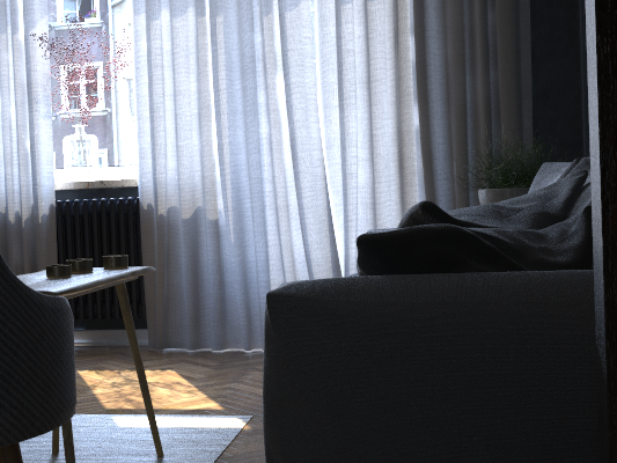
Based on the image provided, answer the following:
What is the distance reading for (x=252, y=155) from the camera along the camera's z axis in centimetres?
476

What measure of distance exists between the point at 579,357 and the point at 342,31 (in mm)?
3412

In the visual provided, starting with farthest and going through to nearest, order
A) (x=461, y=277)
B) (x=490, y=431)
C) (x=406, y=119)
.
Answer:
(x=406, y=119), (x=461, y=277), (x=490, y=431)

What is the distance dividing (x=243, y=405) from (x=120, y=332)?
5.59ft

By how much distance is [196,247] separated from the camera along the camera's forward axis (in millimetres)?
4861

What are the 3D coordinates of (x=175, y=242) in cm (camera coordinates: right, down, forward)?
(-64, 5, 490)

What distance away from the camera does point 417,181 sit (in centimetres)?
469

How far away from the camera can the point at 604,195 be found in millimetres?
1323

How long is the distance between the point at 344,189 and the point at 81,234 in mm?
1333

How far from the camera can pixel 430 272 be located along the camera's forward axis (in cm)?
171

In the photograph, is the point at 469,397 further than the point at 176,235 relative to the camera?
No

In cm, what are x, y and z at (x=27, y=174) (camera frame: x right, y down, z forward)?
(-138, -28, 495)

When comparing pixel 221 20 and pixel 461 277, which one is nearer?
pixel 461 277

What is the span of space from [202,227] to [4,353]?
331cm

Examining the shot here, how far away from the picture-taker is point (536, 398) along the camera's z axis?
147 centimetres

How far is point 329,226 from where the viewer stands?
187 inches

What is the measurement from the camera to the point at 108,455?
2.90m

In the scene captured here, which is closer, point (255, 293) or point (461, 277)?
point (461, 277)

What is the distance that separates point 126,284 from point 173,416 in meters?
1.64

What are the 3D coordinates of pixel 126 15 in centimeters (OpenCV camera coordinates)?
(-94, -113, 528)

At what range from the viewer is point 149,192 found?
193 inches

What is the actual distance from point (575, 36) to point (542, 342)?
3.57 m

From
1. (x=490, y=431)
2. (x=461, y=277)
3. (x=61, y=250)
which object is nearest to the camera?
(x=490, y=431)
